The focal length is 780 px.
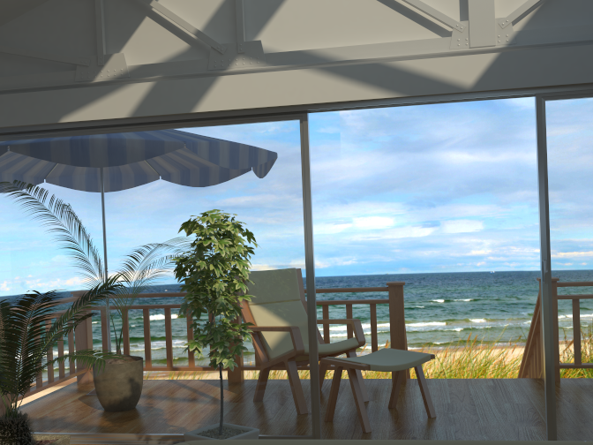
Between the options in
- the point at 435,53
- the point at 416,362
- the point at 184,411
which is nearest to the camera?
the point at 435,53

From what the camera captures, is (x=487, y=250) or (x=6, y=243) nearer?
(x=6, y=243)

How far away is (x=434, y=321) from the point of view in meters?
11.0

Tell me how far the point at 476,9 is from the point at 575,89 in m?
0.70

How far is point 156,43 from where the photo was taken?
15.7 ft

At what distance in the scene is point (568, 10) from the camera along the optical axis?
14.4 ft

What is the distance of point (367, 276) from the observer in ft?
36.3

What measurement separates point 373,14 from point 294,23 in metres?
0.46

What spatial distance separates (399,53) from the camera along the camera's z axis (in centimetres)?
449

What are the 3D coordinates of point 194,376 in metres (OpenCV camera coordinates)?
(-0.62, 0.94, 4.75)

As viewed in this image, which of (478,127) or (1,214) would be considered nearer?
(1,214)

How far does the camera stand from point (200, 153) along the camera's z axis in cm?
475

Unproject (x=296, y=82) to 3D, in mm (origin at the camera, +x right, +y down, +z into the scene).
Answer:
(1, -803, 4534)

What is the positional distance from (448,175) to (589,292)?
265 inches

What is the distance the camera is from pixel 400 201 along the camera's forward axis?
11035 mm

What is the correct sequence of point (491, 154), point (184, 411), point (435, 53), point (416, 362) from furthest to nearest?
point (491, 154)
point (416, 362)
point (184, 411)
point (435, 53)

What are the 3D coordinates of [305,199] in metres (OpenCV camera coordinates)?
(0.05, -0.14, 4.63)

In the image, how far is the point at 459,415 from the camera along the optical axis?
5243mm

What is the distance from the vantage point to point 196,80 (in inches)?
182

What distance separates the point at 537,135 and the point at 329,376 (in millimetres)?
7217

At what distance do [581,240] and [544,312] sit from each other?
0.44 meters

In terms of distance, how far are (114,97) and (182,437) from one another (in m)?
2.11

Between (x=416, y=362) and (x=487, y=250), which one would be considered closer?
(x=416, y=362)
